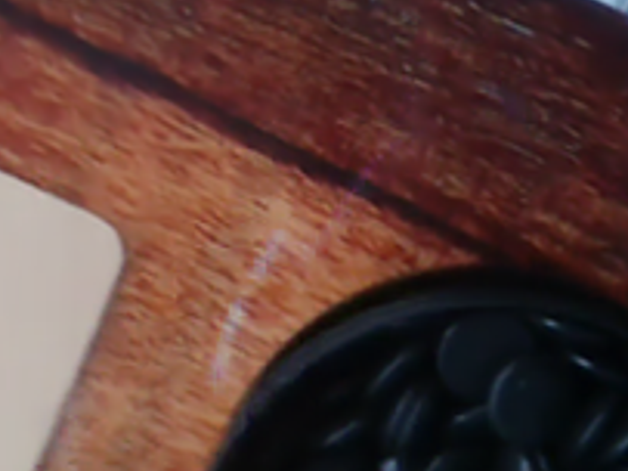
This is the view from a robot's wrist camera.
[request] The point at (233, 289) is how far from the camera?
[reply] The point at (233, 289) sits about 33.9 cm away.
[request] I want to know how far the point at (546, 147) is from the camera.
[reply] It's 32.9 cm away.
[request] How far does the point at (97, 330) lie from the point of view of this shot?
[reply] I'd say 34.2 cm.
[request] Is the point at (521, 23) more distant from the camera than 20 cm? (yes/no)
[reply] Yes.
